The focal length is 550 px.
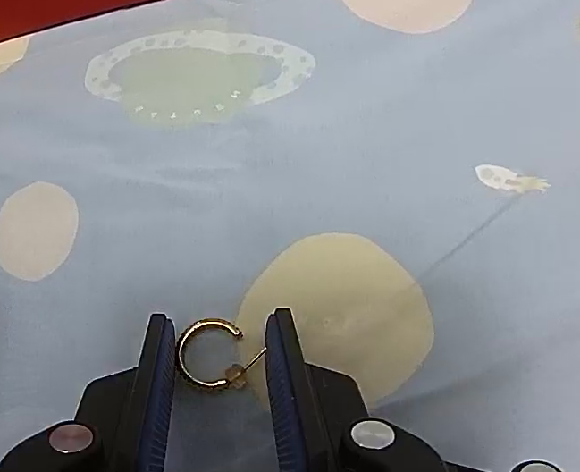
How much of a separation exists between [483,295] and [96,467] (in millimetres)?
94

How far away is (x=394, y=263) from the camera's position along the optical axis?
133mm

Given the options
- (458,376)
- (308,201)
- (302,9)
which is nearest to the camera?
(458,376)

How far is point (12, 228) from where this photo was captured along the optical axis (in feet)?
0.493

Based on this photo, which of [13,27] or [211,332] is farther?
[13,27]

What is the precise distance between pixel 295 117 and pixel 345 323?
60mm

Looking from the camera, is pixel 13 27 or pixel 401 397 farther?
pixel 13 27

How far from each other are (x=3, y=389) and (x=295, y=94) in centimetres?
11.7

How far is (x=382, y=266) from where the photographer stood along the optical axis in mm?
133

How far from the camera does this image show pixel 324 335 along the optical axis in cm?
12.8

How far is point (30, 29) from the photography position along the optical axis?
0.180 m

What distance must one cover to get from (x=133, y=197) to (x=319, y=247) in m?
0.054

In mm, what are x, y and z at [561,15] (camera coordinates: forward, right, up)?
(159, 93, 71)

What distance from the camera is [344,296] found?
0.431 ft

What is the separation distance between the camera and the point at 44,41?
18.0cm

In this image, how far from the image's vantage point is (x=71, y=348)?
0.134 metres

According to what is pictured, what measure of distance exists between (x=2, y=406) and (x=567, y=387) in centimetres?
14.1

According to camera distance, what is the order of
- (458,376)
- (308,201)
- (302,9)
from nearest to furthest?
(458,376), (308,201), (302,9)

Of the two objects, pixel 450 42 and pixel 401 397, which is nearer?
pixel 401 397

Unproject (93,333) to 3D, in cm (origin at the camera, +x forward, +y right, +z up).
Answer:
(13.5, -5.0, -2.6)

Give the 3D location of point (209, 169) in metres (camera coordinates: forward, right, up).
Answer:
(0.150, -0.022, 0.018)

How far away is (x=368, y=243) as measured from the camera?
0.447 ft

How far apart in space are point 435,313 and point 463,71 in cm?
7.4
